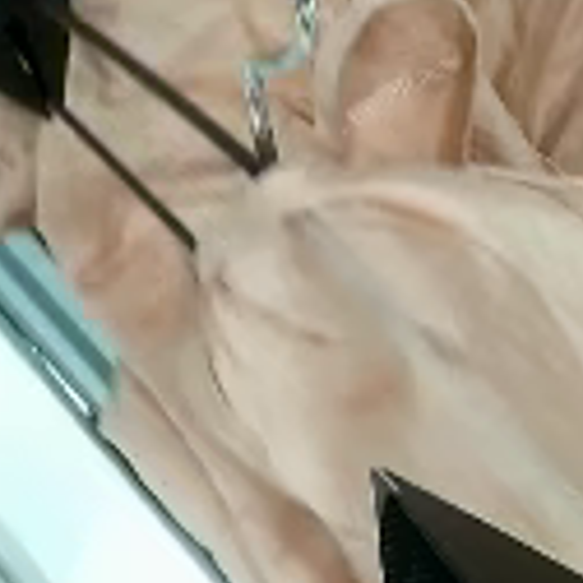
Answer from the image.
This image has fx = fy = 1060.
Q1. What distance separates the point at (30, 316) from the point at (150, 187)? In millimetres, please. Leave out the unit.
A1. 104

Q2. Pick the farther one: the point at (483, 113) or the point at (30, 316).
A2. point at (30, 316)

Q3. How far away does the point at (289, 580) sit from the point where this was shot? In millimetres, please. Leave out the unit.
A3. 442

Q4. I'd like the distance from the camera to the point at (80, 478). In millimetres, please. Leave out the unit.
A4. 490

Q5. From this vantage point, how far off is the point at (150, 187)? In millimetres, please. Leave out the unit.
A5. 442

